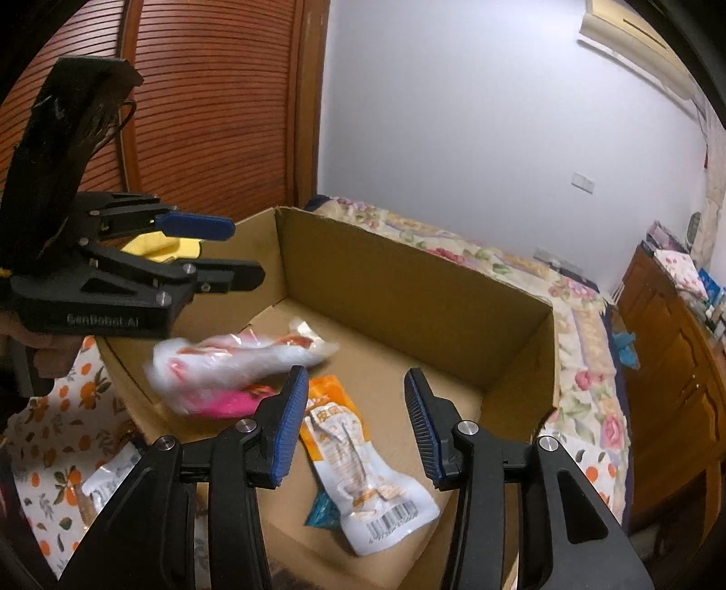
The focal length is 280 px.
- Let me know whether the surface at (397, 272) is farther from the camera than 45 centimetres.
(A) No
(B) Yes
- A
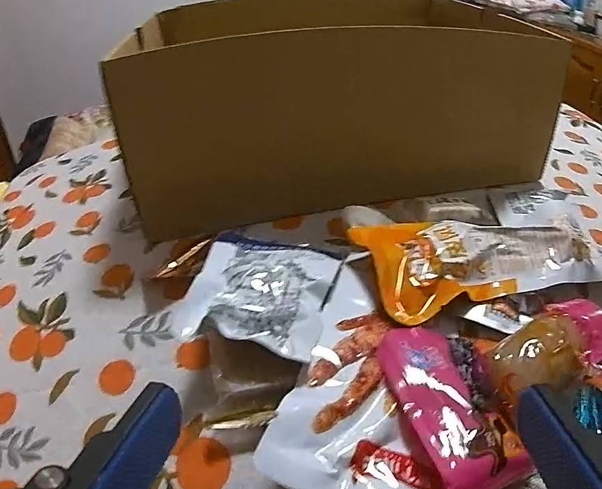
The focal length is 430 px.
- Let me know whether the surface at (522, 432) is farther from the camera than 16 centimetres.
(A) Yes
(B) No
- B
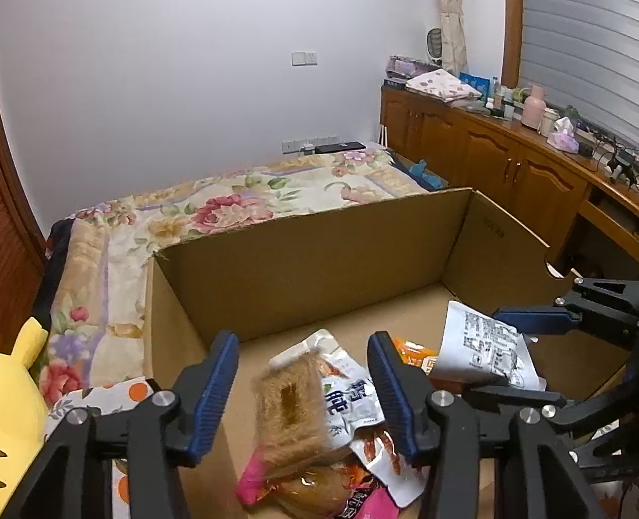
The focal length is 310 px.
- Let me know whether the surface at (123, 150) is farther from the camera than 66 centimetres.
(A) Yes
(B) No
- A
